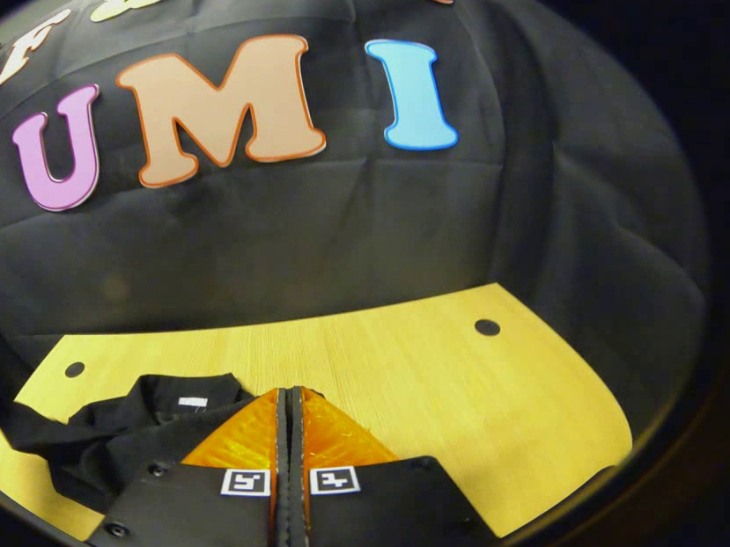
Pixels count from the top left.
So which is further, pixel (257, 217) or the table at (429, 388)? pixel (257, 217)
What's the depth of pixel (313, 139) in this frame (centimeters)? roughly 48.2 cm
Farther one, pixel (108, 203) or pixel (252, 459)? pixel (108, 203)
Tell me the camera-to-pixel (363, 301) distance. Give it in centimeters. roughly 65.5 cm
